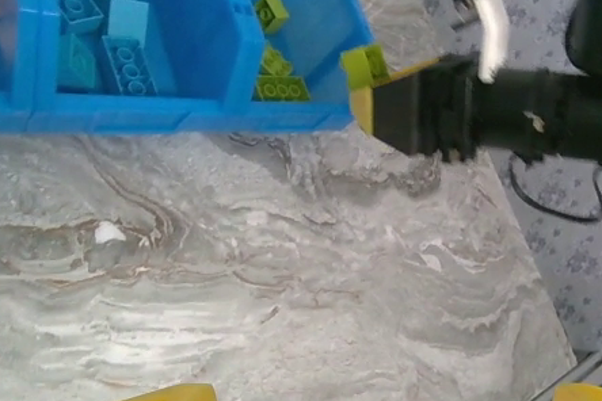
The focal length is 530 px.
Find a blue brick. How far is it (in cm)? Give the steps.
Location: (128, 73)
Edge pixels: (103, 66), (145, 64)
Span in the image = √((145 − 103)² + (66 − 64)²) = 42 px
Physical span ≈ 3.4 cm
Depth = focal length × physical span ÷ span in the image = 530 × 3.4 ÷ 42 = 42.9 cm
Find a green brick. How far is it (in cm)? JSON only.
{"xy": [271, 12], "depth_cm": 57.7}
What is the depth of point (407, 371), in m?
0.547
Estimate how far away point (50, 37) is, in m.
0.325
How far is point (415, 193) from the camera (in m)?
0.671
